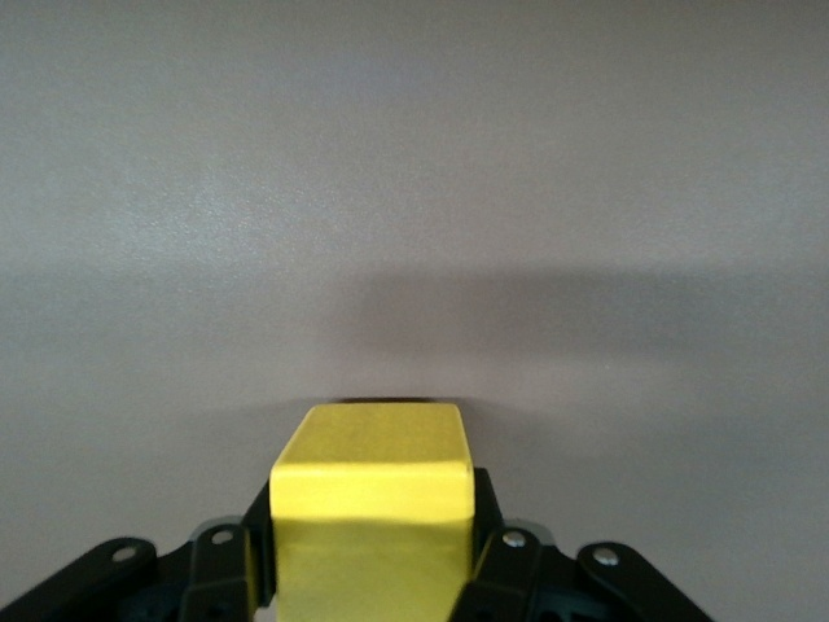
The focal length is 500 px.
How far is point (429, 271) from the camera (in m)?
0.169
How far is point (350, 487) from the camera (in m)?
0.118
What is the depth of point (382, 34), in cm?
16.2
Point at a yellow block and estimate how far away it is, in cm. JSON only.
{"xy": [372, 482], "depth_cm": 11.8}
